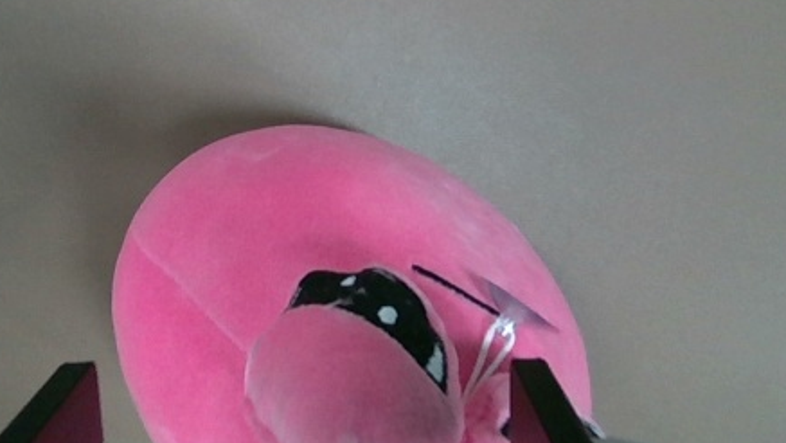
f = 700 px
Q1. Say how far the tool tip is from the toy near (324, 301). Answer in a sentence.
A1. From the fingertips, the distance to the toy near (324, 301) comes to 1.7 cm.

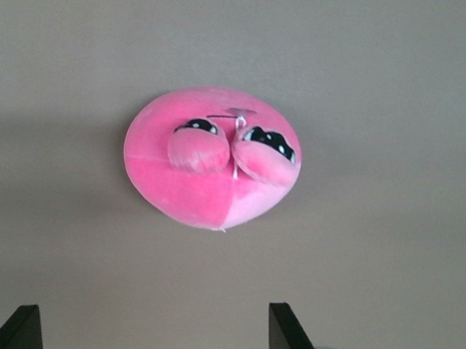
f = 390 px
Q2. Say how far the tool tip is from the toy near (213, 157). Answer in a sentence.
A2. From the fingertips, the distance to the toy near (213, 157) comes to 14.6 cm.

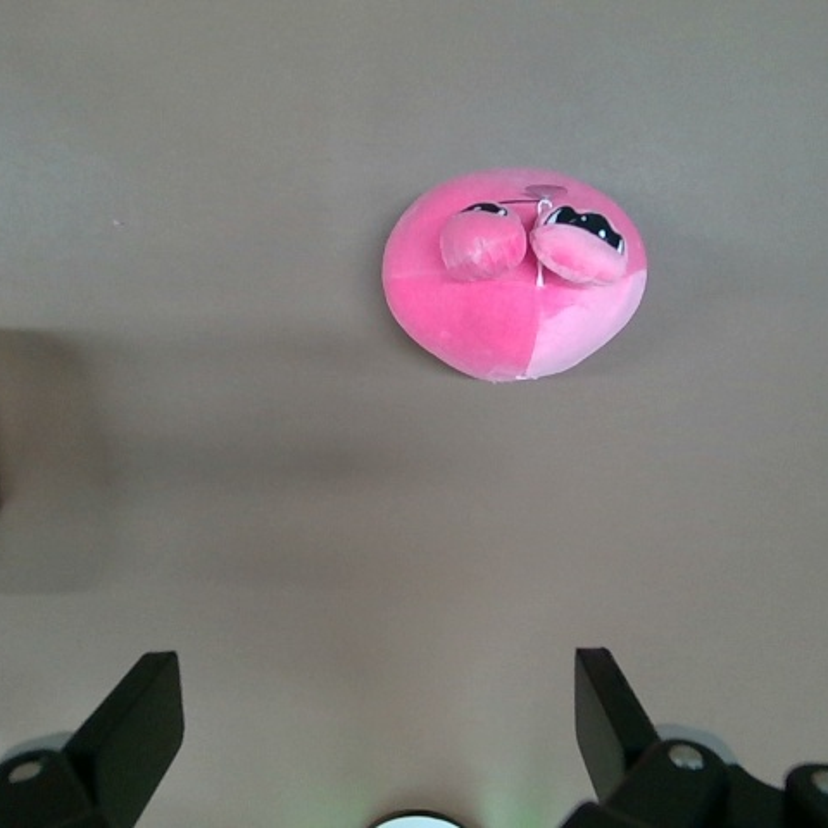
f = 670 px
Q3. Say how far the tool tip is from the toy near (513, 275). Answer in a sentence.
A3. From the fingertips, the distance to the toy near (513, 275) comes to 29.0 cm.

